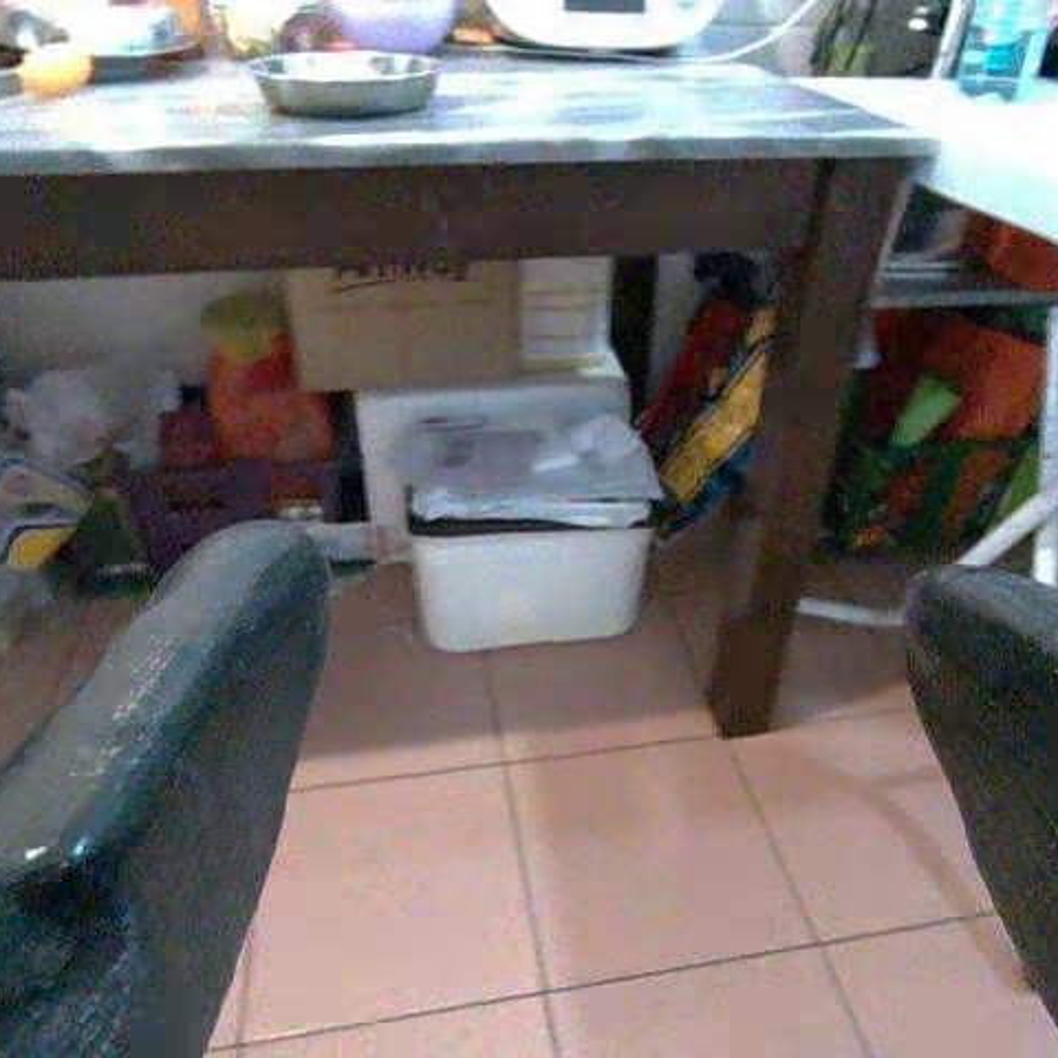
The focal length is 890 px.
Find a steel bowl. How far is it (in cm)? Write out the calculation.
Location: (300, 82)
Edge pixels: (258, 83), (435, 83)
Apparent span = 435 - 258 = 177 px
Actual span ~ 13.2 cm
Depth = focal length * actual span / apparent span = 890 * 13.2 / 177 = 66.4 cm
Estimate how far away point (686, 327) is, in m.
1.442
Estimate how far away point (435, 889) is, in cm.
94.1
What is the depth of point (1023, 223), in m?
0.630
